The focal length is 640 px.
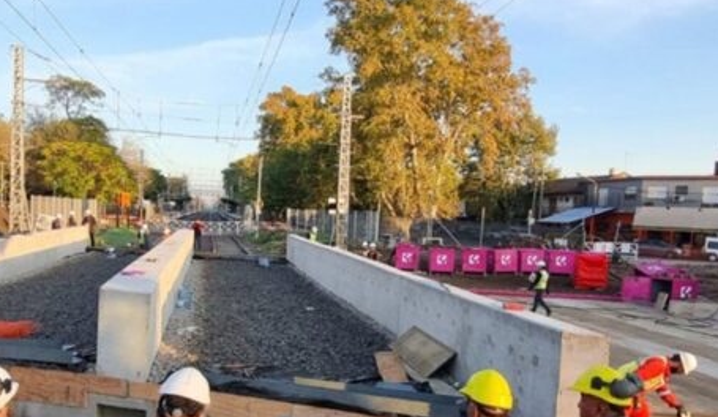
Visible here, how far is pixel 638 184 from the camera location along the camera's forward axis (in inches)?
2416

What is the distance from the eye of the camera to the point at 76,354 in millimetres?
8078

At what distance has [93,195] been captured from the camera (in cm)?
5662

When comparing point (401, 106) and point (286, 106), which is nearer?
point (401, 106)

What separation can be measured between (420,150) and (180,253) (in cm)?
2322

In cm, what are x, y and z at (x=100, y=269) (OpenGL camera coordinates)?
(-871, -205, -2141)

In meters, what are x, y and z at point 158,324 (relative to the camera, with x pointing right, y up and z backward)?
(-2.96, -1.71, -9.33)

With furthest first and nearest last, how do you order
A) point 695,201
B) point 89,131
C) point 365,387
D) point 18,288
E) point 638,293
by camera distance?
point 89,131 > point 695,201 > point 638,293 > point 18,288 > point 365,387

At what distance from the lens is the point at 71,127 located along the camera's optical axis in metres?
69.7

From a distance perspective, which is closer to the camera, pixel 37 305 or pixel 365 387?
pixel 365 387

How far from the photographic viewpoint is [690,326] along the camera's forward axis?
17360mm

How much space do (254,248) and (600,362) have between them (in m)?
31.5

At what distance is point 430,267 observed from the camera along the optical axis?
27.7 metres

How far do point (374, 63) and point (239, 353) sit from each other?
28.4m

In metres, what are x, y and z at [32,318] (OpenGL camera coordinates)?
(-5.94, -1.99, -11.47)

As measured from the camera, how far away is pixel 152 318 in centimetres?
779

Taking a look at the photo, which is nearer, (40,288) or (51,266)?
(40,288)

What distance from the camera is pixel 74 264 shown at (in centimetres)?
2289

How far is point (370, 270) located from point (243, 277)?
892 cm

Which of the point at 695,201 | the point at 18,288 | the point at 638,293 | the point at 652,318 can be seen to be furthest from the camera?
the point at 695,201

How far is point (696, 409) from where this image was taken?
910 cm

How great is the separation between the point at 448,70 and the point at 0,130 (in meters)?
43.1

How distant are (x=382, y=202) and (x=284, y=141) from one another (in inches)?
888
